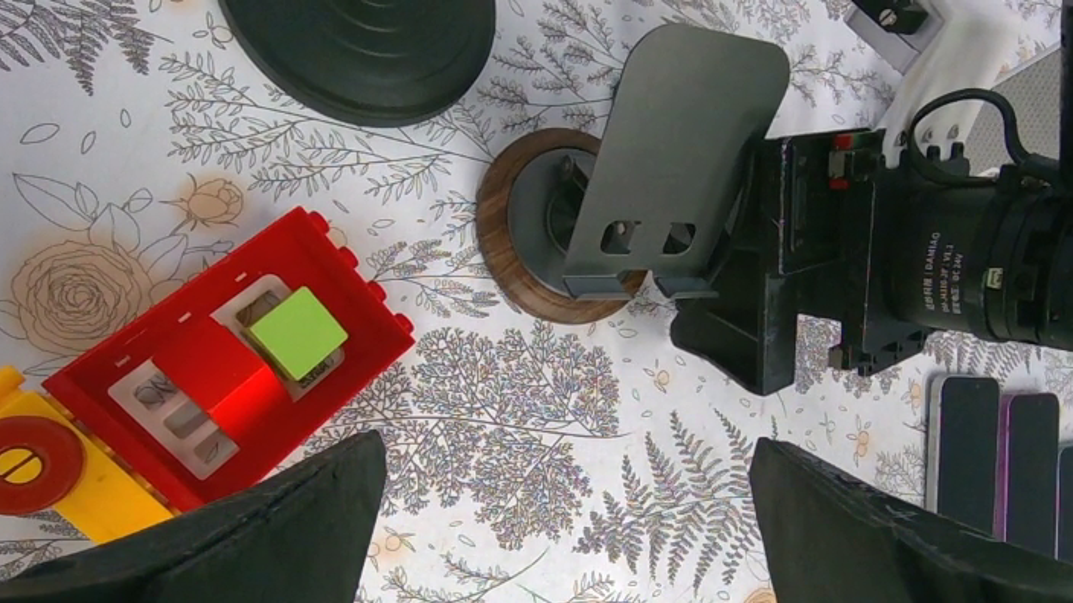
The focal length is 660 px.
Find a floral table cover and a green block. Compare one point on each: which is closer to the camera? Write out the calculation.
Floral table cover: pixel (566, 600), depth ≈ 32.0 cm
Green block: pixel (296, 334), depth ≈ 23.5 cm
Comparison: 23.5 < 32.0
Closer to the camera: green block
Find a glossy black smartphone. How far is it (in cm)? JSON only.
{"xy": [956, 488], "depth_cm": 45.7}
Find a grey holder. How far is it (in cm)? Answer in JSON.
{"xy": [642, 197], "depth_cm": 24.3}
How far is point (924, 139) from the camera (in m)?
0.25
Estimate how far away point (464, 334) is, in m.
0.30
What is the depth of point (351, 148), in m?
0.27
